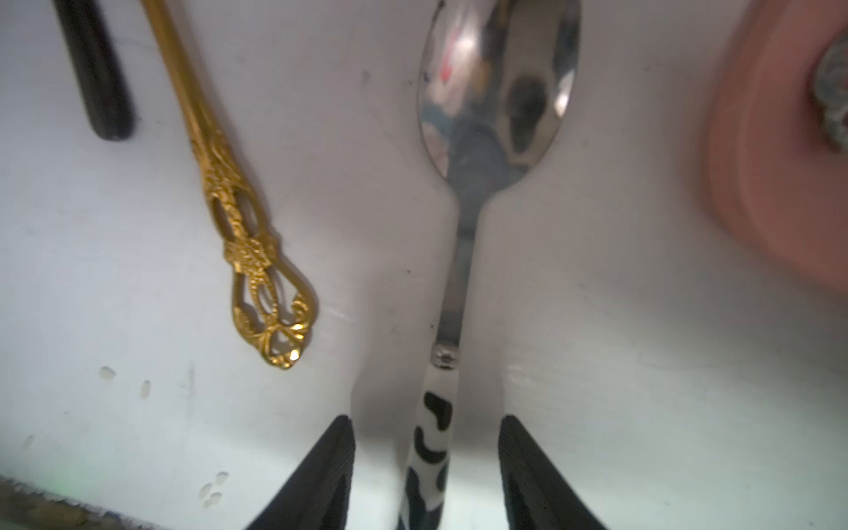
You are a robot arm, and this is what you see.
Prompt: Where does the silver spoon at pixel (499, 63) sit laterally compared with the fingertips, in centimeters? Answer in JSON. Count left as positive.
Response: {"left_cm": -1.8}

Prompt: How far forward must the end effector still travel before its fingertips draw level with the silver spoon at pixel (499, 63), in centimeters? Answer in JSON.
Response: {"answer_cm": 2.6}

